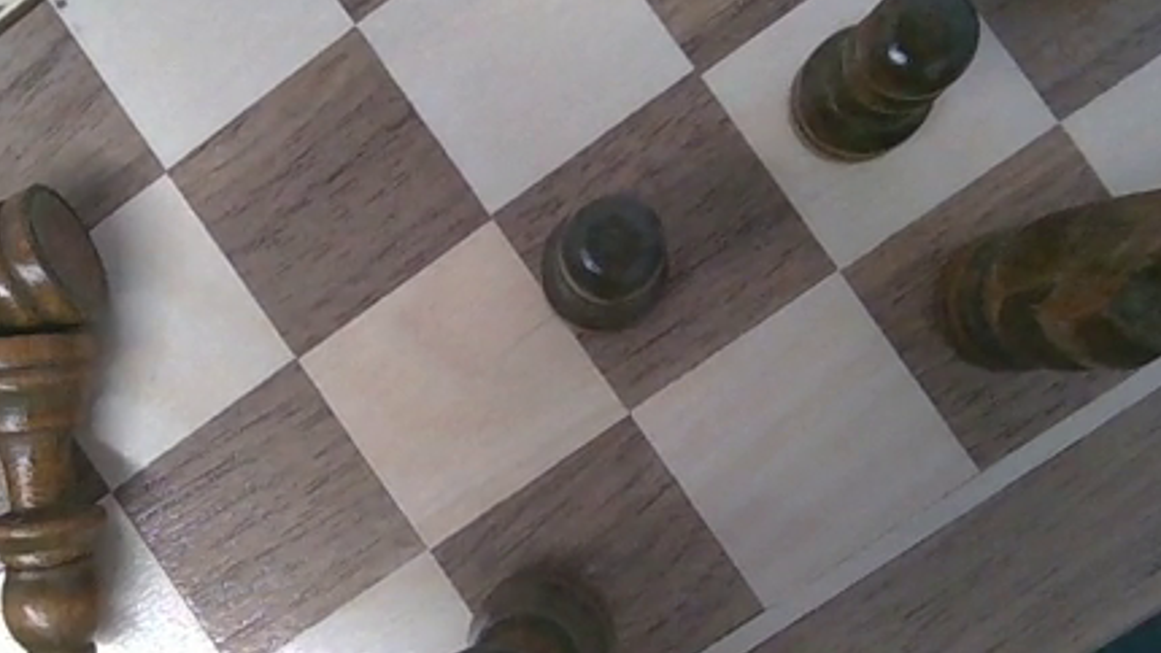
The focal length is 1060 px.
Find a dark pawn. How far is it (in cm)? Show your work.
Pixel: (865, 90)
Opposite edges: (845, 28), (929, 112)
Size in pixels = √((929 - 845)² + (112 - 28)²) = 119 px
True size ≈ 1.2 cm
Depth = focal length · true size / size in pixels = 1060 · 1.2 / 119 = 10.7 cm
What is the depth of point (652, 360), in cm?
13.1
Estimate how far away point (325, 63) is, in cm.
13.4
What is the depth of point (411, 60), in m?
0.133
